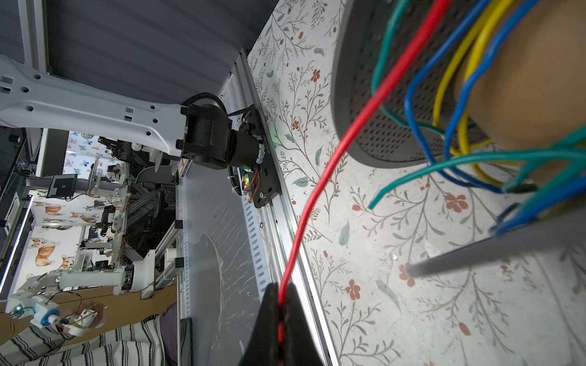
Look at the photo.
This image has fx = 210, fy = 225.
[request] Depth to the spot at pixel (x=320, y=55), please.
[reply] Its depth is about 32 cm.
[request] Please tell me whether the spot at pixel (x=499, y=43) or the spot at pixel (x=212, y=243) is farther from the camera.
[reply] My answer is the spot at pixel (x=212, y=243).
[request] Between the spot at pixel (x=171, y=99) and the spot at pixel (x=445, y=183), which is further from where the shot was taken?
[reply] The spot at pixel (x=171, y=99), it's more distant.
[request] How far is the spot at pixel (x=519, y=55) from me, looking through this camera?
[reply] Maybe 7 cm.
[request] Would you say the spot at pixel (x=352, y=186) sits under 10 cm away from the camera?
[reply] No
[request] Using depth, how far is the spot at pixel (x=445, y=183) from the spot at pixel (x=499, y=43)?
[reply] Approximately 15 cm.
